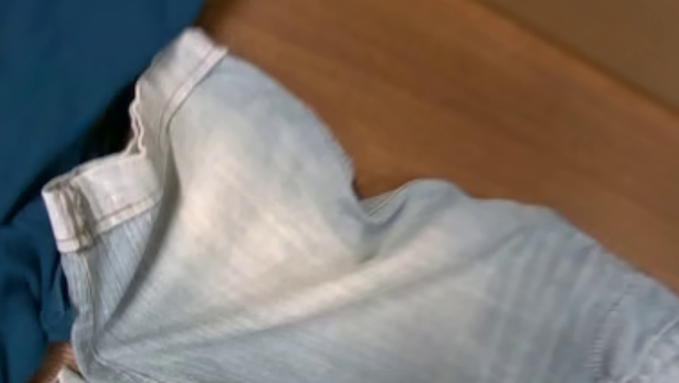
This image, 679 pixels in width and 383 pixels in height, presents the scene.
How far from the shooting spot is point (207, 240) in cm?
37.2

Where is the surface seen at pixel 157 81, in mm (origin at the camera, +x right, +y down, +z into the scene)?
(-112, -67, 362)

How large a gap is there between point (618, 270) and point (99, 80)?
40.4 centimetres

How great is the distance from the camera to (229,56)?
38.1 cm

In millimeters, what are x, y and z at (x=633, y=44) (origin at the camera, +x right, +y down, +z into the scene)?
(224, -112, 451)

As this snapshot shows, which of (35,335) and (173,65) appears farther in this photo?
(173,65)

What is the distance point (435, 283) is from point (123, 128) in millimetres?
234

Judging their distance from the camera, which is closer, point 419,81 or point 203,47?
point 203,47

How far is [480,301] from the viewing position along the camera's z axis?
422 millimetres

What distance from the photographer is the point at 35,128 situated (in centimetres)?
31.9

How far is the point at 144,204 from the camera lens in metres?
0.339

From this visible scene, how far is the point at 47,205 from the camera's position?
0.299 m

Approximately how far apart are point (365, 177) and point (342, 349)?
0.395 ft

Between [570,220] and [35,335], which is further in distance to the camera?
[570,220]

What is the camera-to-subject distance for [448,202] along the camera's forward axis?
0.430 meters

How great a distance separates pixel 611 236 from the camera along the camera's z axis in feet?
1.540

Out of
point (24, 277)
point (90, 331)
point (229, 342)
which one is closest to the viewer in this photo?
point (24, 277)

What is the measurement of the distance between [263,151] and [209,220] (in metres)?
0.058

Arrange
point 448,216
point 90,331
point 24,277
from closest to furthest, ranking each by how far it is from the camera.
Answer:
point 24,277 < point 90,331 < point 448,216

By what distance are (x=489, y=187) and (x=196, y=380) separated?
0.251 meters

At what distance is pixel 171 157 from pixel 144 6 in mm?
92

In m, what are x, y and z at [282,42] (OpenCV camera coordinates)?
(-0.039, -0.103, 0.414)

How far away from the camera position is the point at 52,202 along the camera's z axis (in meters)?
0.298
